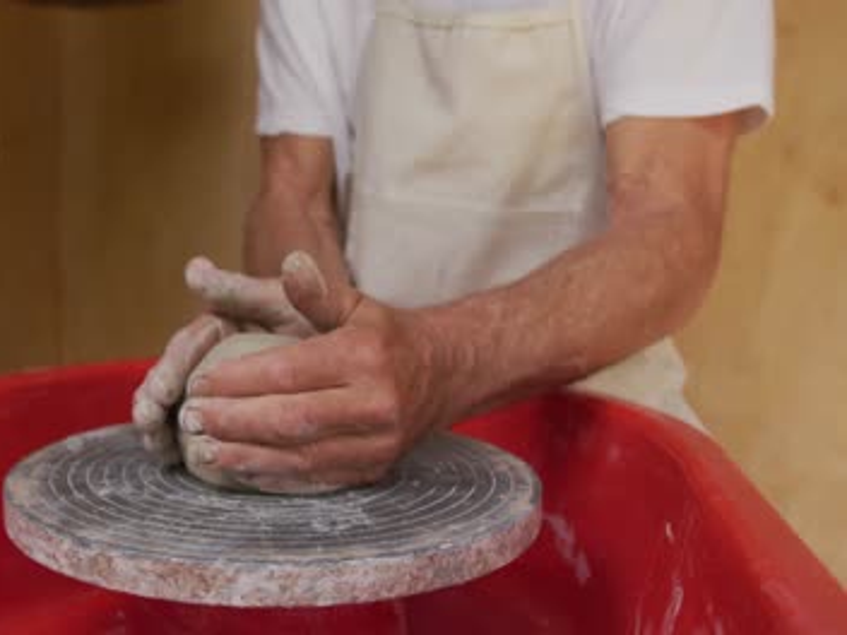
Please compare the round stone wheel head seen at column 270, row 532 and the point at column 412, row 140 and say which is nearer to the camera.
round stone wheel head seen at column 270, row 532
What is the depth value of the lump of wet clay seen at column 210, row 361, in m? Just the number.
0.974
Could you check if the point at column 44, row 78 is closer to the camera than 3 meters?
Yes
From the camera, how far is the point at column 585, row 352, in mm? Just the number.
1094
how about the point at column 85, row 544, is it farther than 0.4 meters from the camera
Yes
